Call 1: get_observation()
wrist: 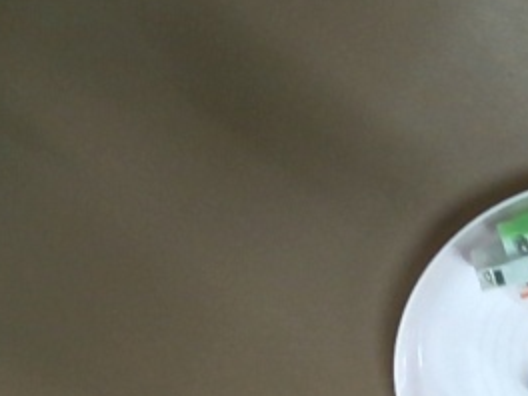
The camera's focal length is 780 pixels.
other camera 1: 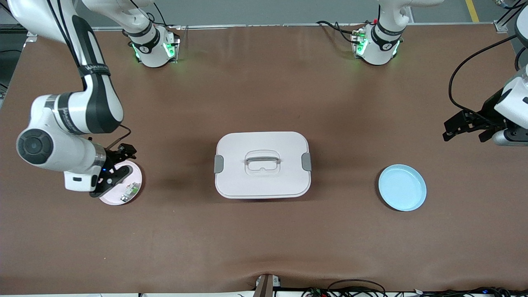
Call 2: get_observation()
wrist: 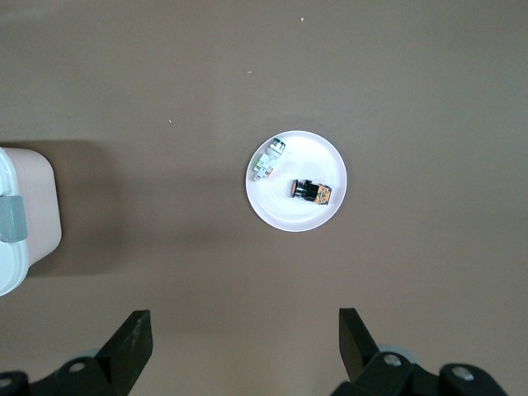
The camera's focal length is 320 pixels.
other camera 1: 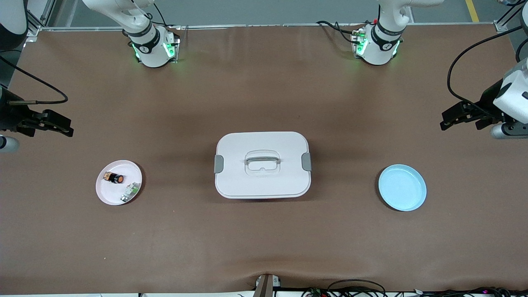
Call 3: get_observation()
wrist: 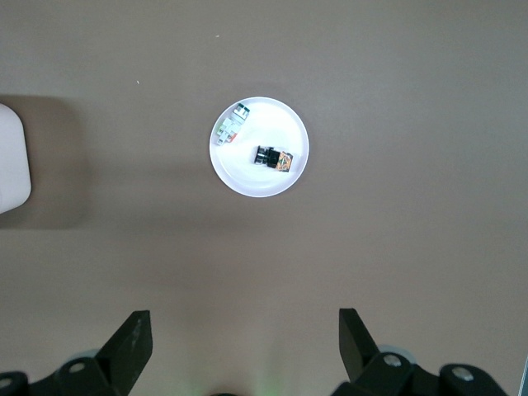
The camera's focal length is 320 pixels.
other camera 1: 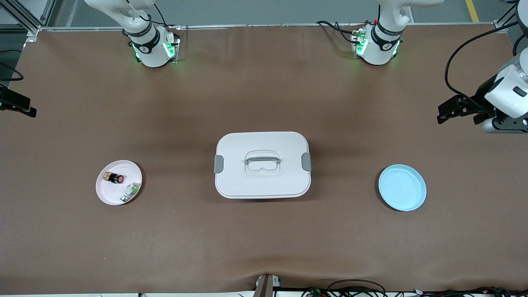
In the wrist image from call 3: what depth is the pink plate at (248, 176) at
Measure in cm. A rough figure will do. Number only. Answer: 62
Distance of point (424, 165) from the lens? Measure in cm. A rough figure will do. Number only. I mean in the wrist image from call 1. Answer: 35
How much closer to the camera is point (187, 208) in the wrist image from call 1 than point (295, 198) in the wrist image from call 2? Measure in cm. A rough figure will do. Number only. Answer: 23
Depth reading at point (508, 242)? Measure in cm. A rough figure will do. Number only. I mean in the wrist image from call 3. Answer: 65
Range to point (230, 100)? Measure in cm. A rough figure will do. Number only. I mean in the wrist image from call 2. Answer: 57
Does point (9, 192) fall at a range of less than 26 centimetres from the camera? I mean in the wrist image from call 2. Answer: no
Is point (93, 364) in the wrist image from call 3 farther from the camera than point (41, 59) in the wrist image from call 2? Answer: no
